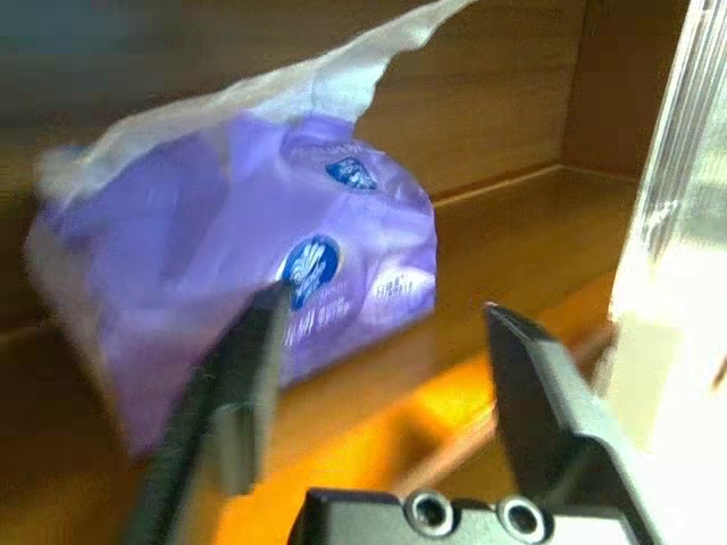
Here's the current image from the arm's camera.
Prompt: Now determine: the spot at pixel (x=623, y=488) or the spot at pixel (x=367, y=366), which is farther from the camera?
Response: spot at pixel (x=367, y=366)

Prompt: What's the depth to the spot at pixel (x=339, y=231) in metres? No need to be exact. Digits only.
Response: 0.16

Prompt: How far away from the viewer does the spot at pixel (x=178, y=408) sit in metres? No need to be exact. Digits only.
Response: 0.08

Prompt: please estimate depth for the spot at pixel (x=573, y=419)
In metres, please. No need to be exact. Digits only.
Response: 0.08

Prompt: How far apart, point to point, are the spot at pixel (x=337, y=363) and the spot at pixel (x=367, y=366) in metres? No need to be exact. Digits only.
Response: 0.01

Prompt: Which one is closer to the lens, the spot at pixel (x=68, y=302) or the spot at pixel (x=337, y=363), in this image?
Response: spot at pixel (x=68, y=302)

